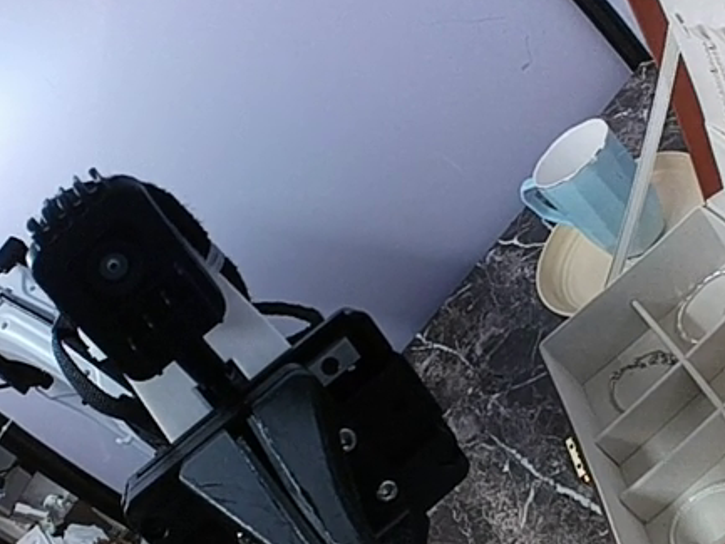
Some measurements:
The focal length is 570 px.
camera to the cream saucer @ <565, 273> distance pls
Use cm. 54.6cm
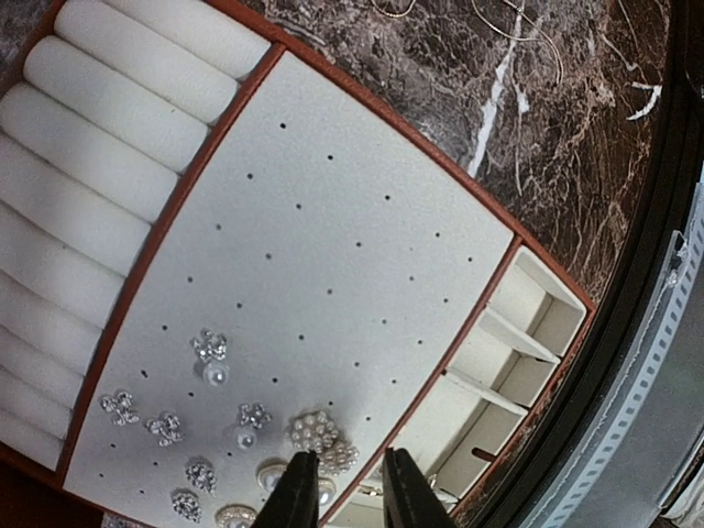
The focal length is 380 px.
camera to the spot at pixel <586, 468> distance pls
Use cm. 20.4cm
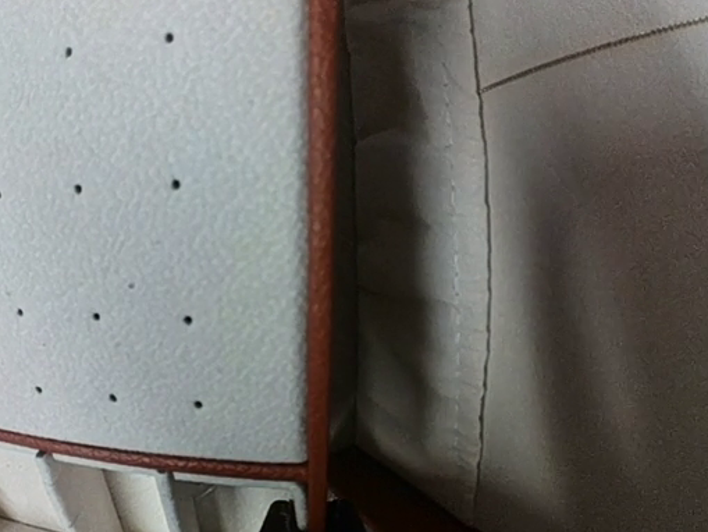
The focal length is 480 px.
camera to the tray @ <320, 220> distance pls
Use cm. 5.9cm
